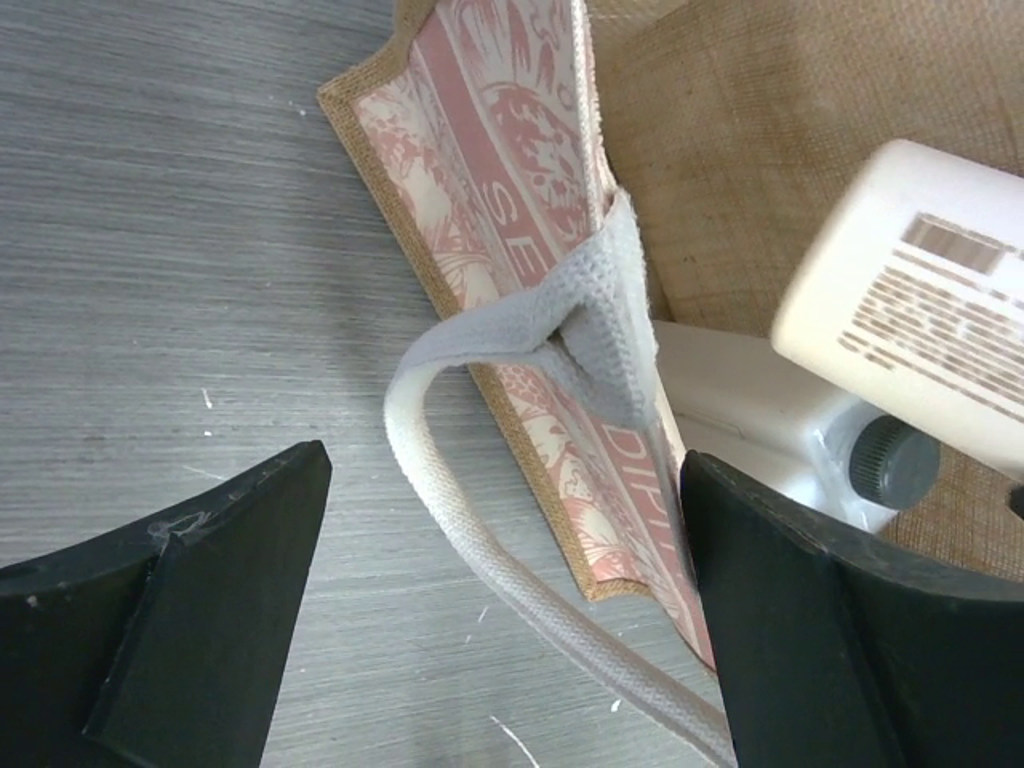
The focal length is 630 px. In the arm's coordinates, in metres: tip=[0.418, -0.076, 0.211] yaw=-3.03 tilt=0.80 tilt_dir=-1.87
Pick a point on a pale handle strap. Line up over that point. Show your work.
Pale handle strap: at (567, 327)
Going straight down, the gripper lands at: (362, 361)
Gap right in the image ≈ -0.001 m
Gap up in the image ≈ 0.033 m
Image right, in the arm's axes = (cos(yaw), sin(yaw)) = (cos(-3.03), sin(-3.03)) = (-0.994, -0.111)
Image up, in the arm's axes = (-sin(yaw), cos(yaw)) = (0.111, -0.994)
Move = gap right · image right + gap up · image up = -0.001 · (-0.994, -0.111) + 0.033 · (0.111, -0.994) = (0.005, -0.033) m
Goal = tip + move = (0.418, -0.076) + (0.005, -0.033) = (0.423, -0.109) m
Length of the move = √(0.005² + (-0.033)²) = 0.033 m
Lined up before moving (within 0.02 m)? 0.033 ≥ 0.02, so no
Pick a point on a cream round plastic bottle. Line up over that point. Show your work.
Cream round plastic bottle: at (756, 412)
Going straight down, the gripper lands at: (362, 361)
Gap right in the image ≈ 0.142 m
Gap up in the image ≈ -0.011 m
Image right, in the arm's axes = (cos(yaw), sin(yaw)) = (cos(-3.03), sin(-3.03)) = (-0.994, -0.111)
Image up, in the arm's axes = (-sin(yaw), cos(yaw)) = (0.111, -0.994)
Move = gap right · image right + gap up · image up = 0.142 · (-0.994, -0.111) + (-0.011) · (0.111, -0.994) = (-0.142, -0.005) m
Goal = tip + move = (0.418, -0.076) + (-0.142, -0.005) = (0.276, -0.081) m
Length of the move = √((-0.142)² + (-0.005)²) = 0.142 m
Lined up before moving (within 0.02 m)? 0.142 ≥ 0.02, so no
